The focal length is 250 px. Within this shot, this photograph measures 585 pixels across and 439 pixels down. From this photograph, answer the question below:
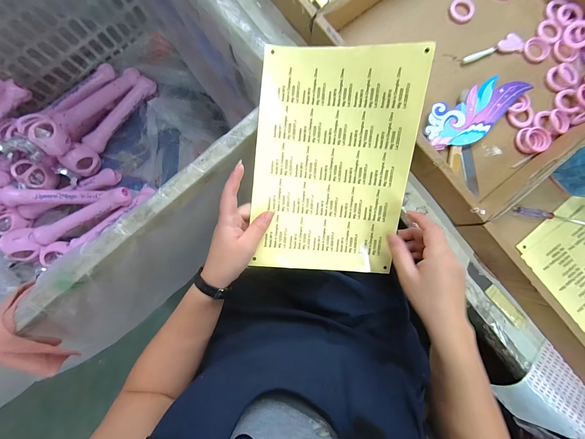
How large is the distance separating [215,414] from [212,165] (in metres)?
0.28

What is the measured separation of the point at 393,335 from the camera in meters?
0.39

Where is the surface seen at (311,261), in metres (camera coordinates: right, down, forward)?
(0.028, 0.060, 0.362)

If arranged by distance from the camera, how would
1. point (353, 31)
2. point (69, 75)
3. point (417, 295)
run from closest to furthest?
point (417, 295), point (353, 31), point (69, 75)

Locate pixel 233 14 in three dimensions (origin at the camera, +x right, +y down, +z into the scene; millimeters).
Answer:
(-81, -284, 351)

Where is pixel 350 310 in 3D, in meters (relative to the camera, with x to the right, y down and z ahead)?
(0.086, 0.137, 0.381)

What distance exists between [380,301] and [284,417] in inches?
8.93

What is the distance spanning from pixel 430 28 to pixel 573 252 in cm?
39.3

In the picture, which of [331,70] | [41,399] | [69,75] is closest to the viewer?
[331,70]

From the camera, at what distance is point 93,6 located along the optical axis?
617 mm

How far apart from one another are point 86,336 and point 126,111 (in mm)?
608

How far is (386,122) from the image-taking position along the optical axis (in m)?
0.33

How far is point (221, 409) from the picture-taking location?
203 millimetres

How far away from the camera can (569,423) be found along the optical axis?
1.163 feet

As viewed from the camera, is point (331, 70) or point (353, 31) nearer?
point (331, 70)

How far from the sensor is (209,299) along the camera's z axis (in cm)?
31.0

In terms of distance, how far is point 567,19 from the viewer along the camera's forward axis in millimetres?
386

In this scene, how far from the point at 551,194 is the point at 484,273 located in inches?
6.03

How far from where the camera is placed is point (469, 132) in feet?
1.20

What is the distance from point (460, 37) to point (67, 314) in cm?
71.0

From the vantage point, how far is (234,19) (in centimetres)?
35.1

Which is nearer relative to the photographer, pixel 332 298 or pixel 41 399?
pixel 332 298

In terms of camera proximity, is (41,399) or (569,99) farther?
(41,399)
